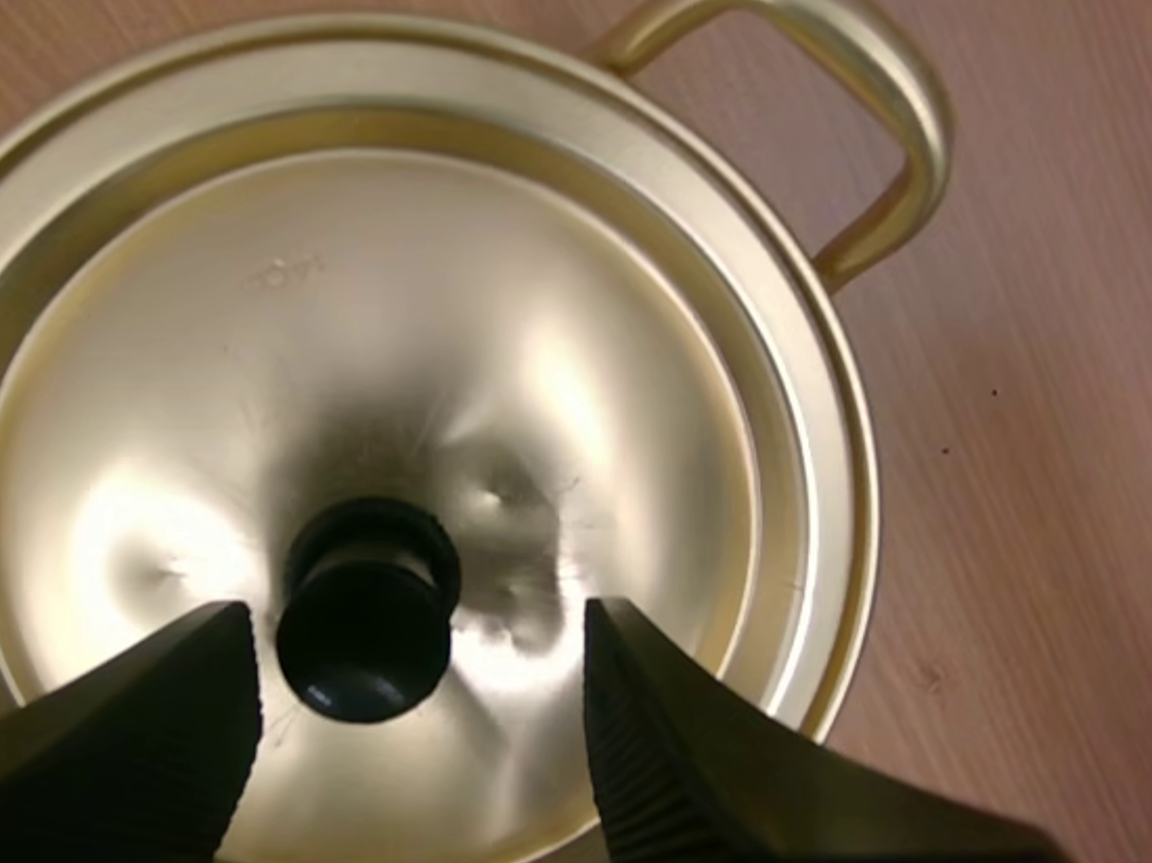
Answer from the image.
Q: If the image were rotated by two quarter turns, would the black knob at [369, 614] sit on the right or left? Format: JSON
A: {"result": "right"}
Q: Turned upside down by a half turn, would the image show the black knob at [369, 614] in its right half? Format: JSON
A: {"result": "yes"}
